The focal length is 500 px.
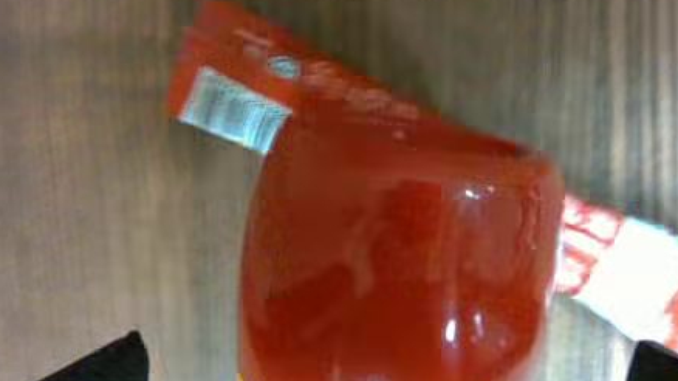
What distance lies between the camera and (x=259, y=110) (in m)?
0.126

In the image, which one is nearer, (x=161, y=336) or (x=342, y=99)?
(x=342, y=99)

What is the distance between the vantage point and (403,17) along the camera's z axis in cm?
13.5

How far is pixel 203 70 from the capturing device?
12.7cm

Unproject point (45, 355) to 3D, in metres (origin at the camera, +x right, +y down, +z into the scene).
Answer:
(-0.082, 0.046, 0.150)

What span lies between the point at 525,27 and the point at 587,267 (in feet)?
0.219

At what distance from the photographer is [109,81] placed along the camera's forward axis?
142mm

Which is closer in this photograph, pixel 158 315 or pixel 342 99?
pixel 342 99

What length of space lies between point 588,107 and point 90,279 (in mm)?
147

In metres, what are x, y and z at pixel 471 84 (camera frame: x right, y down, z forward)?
(0.037, -0.029, 0.135)

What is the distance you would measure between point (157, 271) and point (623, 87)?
0.460 feet

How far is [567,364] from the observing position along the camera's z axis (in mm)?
140

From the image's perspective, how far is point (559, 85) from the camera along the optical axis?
0.439 feet

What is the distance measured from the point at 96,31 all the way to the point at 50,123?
0.028 m

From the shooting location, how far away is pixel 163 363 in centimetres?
14.8

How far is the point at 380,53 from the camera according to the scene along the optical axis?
13.6 centimetres

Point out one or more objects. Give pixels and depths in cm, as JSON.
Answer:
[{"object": "red sachet", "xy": [290, 65], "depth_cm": 12.6}, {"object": "table", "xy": [22, 212], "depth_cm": 14.7}]
